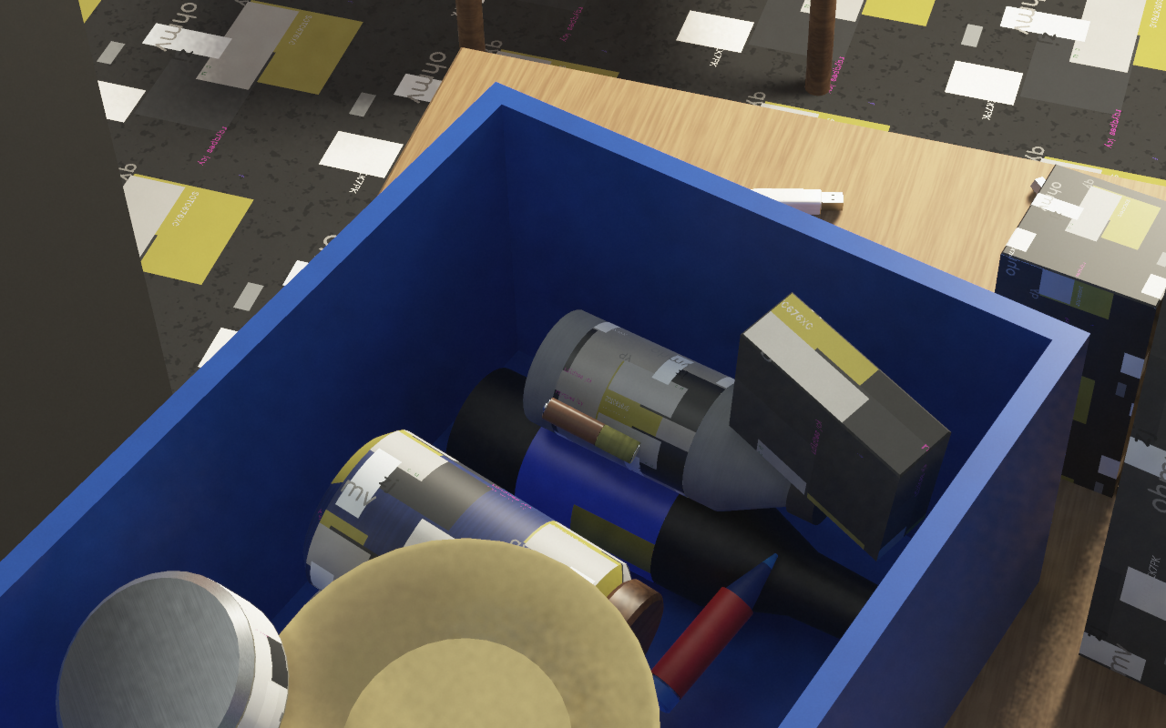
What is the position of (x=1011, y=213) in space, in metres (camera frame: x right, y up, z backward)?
(0.232, 0.082, -1.228)

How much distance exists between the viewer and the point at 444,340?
3.571 ft

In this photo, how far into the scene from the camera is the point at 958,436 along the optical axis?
1008mm

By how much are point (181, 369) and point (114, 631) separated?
142.3 cm

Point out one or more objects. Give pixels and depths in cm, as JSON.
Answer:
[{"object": "marker", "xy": [708, 635], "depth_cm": 98.8}, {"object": "box", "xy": [835, 426], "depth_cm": 89.0}]

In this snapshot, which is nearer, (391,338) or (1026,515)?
(1026,515)

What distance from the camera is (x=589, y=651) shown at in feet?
2.824

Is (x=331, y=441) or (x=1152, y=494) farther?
(x=331, y=441)

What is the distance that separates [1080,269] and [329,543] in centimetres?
35.9

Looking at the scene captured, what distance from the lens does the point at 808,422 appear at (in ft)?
2.980

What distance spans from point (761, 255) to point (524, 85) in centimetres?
34.2

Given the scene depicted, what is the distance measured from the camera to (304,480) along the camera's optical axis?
3.366ft

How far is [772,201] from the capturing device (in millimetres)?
994

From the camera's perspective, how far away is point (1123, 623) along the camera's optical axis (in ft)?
3.280

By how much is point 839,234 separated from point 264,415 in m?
0.259

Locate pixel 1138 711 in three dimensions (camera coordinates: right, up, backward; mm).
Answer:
(248, -155, -1012)

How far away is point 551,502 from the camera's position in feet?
3.430

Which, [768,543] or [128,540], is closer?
[128,540]
